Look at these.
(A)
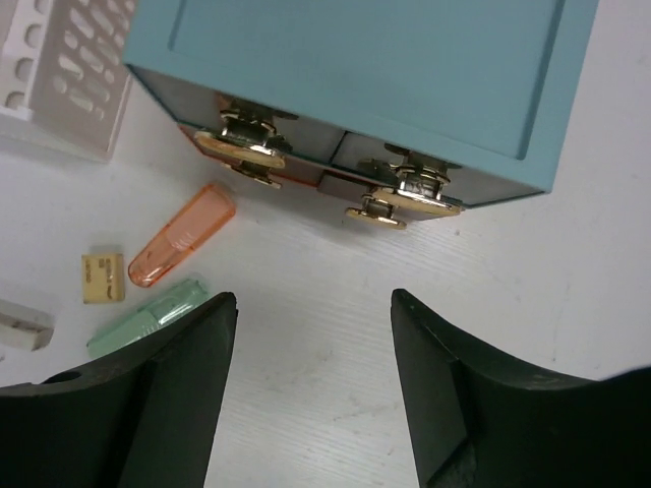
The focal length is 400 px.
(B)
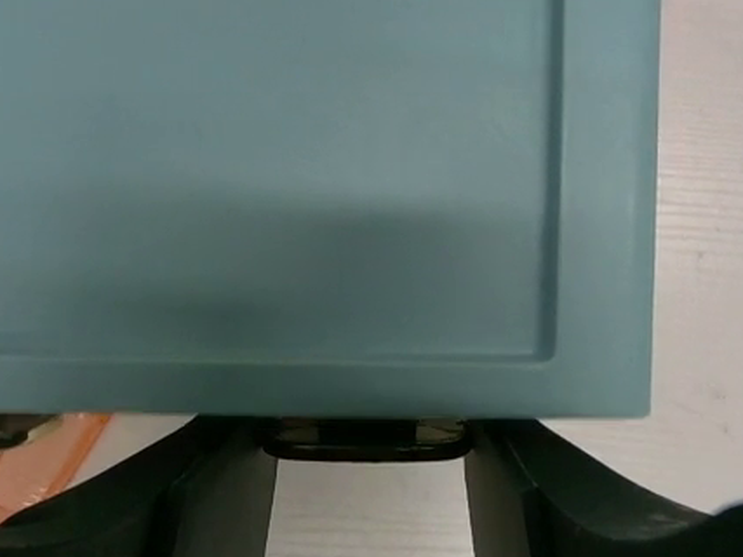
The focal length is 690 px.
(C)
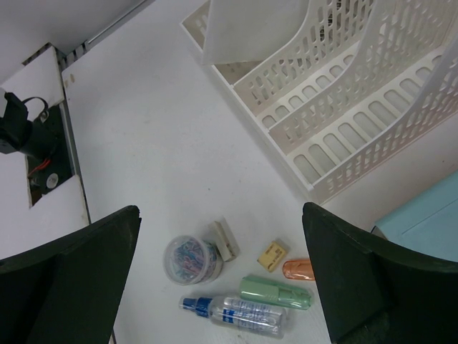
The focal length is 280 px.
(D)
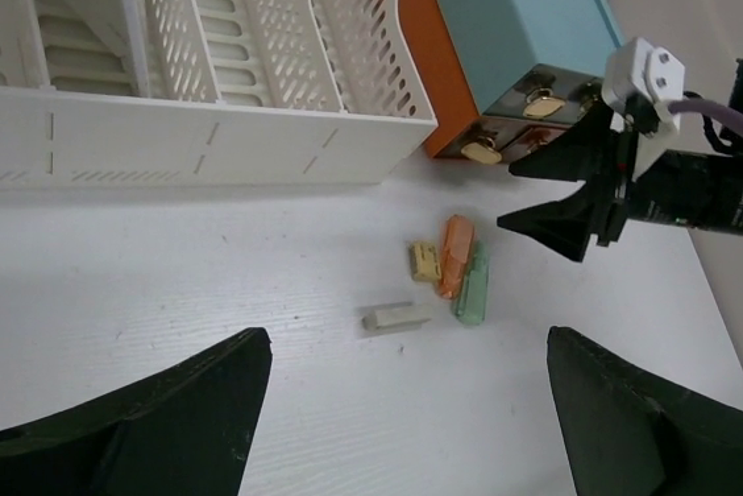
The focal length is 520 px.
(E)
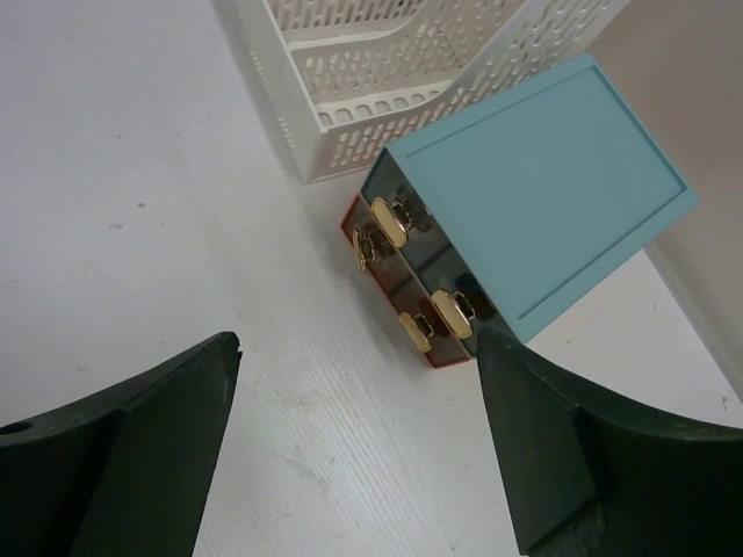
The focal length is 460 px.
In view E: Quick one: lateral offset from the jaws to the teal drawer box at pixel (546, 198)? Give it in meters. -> Maybe 0.133 m to the right.
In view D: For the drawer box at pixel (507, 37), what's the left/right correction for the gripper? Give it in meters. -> About 0.072 m to the right, I think.
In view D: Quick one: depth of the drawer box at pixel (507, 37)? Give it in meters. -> That's 0.404 m.
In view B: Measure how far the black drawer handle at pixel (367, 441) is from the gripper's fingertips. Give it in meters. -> The black drawer handle at pixel (367, 441) is 0.032 m away.
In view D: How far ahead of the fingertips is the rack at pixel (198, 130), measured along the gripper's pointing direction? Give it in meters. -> Roughly 0.171 m ahead of the tips.
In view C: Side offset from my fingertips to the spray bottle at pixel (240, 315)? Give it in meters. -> I'd say 0.016 m to the right.
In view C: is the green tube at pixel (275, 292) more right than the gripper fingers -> Yes
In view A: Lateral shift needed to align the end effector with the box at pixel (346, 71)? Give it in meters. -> Maybe 0.012 m to the right.
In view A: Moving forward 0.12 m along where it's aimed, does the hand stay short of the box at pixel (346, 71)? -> No
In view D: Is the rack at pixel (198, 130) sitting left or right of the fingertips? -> Easy: left.
